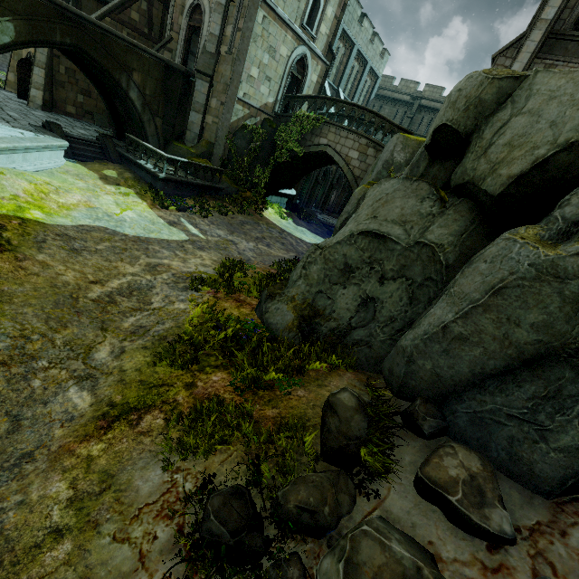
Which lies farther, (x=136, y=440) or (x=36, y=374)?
(x=36, y=374)

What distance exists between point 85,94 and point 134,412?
23979 millimetres

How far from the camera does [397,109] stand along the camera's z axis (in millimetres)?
34406

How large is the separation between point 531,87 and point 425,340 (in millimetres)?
4397

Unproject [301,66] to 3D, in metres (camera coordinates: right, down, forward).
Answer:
(0.80, -14.61, 18.97)

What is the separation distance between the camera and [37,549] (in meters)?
2.88

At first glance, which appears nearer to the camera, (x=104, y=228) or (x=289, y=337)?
(x=289, y=337)

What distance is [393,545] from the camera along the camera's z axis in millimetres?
2211

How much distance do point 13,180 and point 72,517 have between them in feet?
35.4

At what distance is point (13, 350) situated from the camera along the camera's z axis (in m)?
4.91

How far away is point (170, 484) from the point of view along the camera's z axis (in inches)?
136

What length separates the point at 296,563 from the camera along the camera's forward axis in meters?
2.67

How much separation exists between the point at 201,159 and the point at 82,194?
7.53 m

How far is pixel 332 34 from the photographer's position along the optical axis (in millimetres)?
19688

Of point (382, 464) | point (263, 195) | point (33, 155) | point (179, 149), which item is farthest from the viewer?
point (263, 195)

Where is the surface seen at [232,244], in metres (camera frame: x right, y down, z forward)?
(-2.58, -2.04, 13.22)

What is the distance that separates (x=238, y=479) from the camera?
3463 mm

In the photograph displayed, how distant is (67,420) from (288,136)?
18566mm

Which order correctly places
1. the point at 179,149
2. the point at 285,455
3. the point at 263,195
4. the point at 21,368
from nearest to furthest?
the point at 285,455, the point at 21,368, the point at 179,149, the point at 263,195

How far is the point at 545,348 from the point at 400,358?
1.59 meters

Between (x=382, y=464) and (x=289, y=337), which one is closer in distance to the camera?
(x=382, y=464)

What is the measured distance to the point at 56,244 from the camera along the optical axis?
7.66 m

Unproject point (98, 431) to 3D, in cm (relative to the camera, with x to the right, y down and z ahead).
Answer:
(-278, 206, 421)
